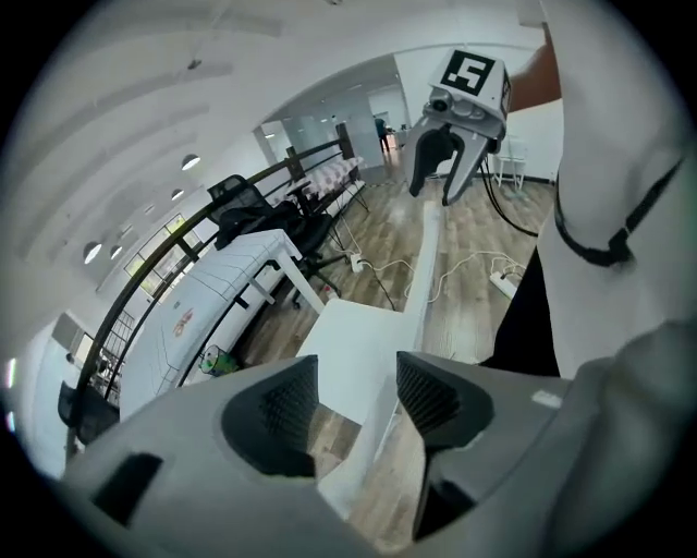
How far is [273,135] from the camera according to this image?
3.67 m

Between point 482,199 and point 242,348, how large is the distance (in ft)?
10.28

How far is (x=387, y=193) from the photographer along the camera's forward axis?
2545mm

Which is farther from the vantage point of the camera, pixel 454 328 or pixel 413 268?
pixel 413 268

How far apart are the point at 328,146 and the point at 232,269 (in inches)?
101.62

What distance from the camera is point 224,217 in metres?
0.93

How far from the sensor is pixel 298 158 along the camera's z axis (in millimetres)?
1746

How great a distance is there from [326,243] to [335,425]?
178.8 cm

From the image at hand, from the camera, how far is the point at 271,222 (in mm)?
1099

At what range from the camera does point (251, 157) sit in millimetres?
3390

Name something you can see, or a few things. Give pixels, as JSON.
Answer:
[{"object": "rail", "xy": [430, 262]}]

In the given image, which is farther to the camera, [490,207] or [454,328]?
[490,207]

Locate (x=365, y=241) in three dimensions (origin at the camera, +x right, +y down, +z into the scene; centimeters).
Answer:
(11.9, -38.2, 176.3)

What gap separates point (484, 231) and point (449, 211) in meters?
0.51

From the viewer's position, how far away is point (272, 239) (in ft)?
2.20

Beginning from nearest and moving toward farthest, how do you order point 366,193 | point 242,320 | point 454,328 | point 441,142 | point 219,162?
point 441,142
point 454,328
point 242,320
point 366,193
point 219,162

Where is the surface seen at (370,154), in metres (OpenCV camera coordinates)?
(0.457, -3.416, 3.990)

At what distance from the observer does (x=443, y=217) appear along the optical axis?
1651mm
